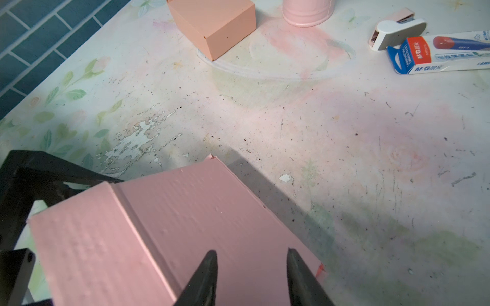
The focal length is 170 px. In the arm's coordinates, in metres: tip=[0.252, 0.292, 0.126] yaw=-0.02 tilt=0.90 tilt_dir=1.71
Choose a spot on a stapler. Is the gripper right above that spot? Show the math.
Stapler: pixel (399, 27)
Going straight down, the gripper lands at: (258, 253)
Gap right in the image ≈ 0.198 m
Gap up in the image ≈ 0.261 m
Image right, in the arm's axes = (cos(yaw), sin(yaw)) = (cos(-0.02), sin(-0.02)) = (1.000, -0.020)
Image up, in the arm's axes = (-sin(yaw), cos(yaw)) = (0.020, 1.000)
Move = gap right × image right + gap up × image up = 0.198 × (1.000, -0.020) + 0.261 × (0.020, 1.000) = (0.203, 0.257) m
Target = tip + move = (0.252, 0.292) + (0.203, 0.257) = (0.455, 0.549) m
Distance to move = √(0.203² + 0.257²) = 0.328 m
Lined up (within 0.02 m)? 0.328 ≥ 0.02, so no
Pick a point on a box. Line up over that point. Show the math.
Box: pixel (215, 23)
Going straight down, the gripper lands at: (258, 253)
Gap right in the image ≈ -0.065 m
Gap up in the image ≈ 0.320 m
Image right, in the arm's axes = (cos(yaw), sin(yaw)) = (cos(-0.02), sin(-0.02)) = (1.000, -0.020)
Image up, in the arm's axes = (-sin(yaw), cos(yaw)) = (0.020, 1.000)
Move = gap right × image right + gap up × image up = -0.065 × (1.000, -0.020) + 0.320 × (0.020, 1.000) = (-0.059, 0.321) m
Target = tip + move = (0.252, 0.292) + (-0.059, 0.321) = (0.193, 0.613) m
Distance to move = √((-0.059)² + 0.321²) = 0.326 m
Lined up already (within 0.02 m)? 0.326 ≥ 0.02, so no
